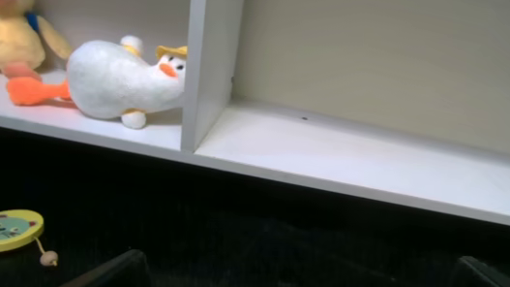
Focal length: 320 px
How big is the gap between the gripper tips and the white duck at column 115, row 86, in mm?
approx. 269 millimeters
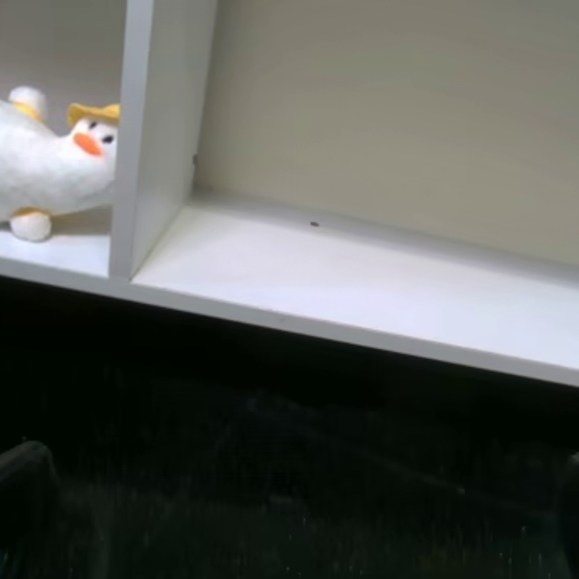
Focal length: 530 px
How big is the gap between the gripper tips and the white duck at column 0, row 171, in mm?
approx. 269 millimeters
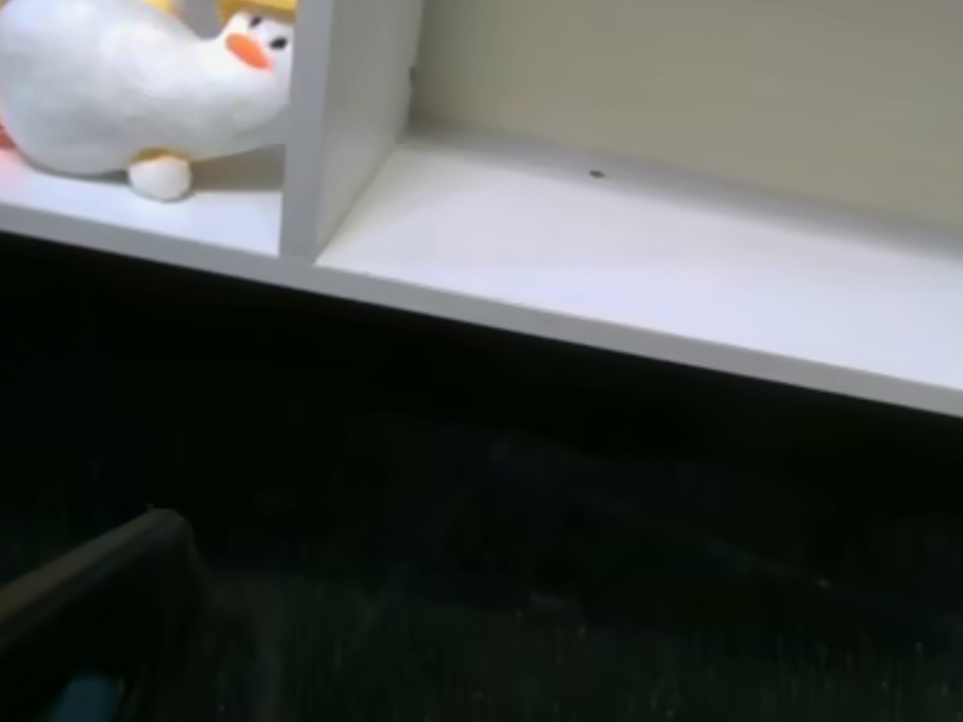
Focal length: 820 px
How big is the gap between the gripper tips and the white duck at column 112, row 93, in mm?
approx. 269 millimeters
